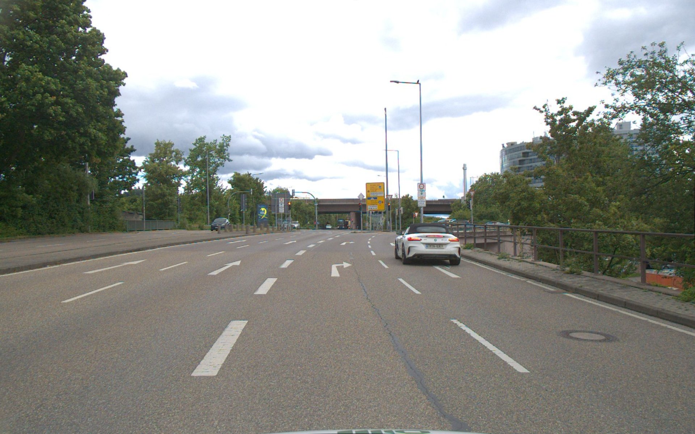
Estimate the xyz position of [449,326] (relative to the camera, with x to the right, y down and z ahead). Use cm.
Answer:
(134, 151, 815)

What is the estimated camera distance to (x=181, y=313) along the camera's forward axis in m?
9.15

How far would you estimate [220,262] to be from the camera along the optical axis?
1917 cm

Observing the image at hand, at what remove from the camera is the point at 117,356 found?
6389mm

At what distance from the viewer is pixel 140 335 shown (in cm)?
740

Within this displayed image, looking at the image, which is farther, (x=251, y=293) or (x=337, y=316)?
(x=251, y=293)

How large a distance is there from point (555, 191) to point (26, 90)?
26260 mm

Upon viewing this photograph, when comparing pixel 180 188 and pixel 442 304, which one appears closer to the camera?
pixel 442 304

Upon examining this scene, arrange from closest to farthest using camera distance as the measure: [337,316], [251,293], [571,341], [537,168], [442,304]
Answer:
[571,341] → [337,316] → [442,304] → [251,293] → [537,168]

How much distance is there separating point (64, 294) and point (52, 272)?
15.4ft

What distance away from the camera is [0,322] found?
8192mm

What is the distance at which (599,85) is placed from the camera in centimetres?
1333

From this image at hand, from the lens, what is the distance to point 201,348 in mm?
6823

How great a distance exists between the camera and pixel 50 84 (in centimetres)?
3099

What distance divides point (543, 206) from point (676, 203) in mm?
7668

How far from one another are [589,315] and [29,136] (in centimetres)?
3767

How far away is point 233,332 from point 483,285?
286 inches

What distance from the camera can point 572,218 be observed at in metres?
24.4

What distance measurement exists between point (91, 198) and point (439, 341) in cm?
4385

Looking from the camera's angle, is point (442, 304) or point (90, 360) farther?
point (442, 304)

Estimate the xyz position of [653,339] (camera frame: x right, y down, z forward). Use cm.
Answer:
(387, 155, 754)

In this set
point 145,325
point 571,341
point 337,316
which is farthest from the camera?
point 337,316

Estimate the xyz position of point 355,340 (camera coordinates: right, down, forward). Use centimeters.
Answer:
(3, 150, 723)
